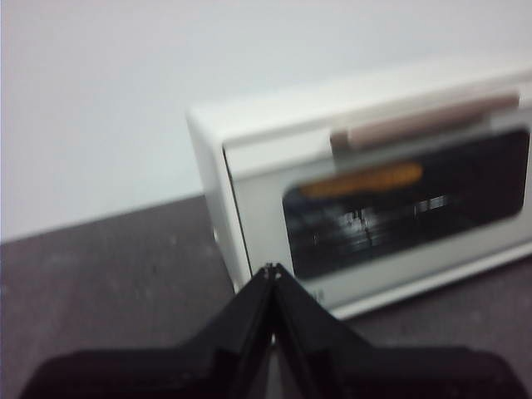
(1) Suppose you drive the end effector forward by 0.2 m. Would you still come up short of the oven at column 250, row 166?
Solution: no
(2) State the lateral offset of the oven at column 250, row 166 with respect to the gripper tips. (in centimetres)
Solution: 1.6 to the left
